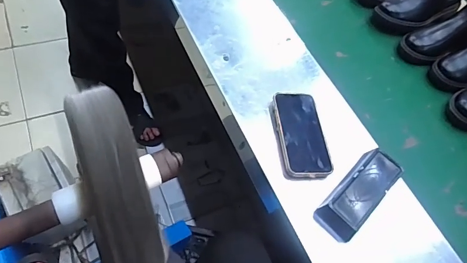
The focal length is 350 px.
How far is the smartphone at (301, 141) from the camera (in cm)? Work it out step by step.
Edges: (290, 93), (310, 179)
Physical size across the line of sight ~ 15.4 cm
Apparent size = sqrt((310 - 290)**2 + (179 - 93)**2) = 88 px
Depth = focal length * physical size / apparent size = 350 * 15.4 / 88 = 61.2 cm
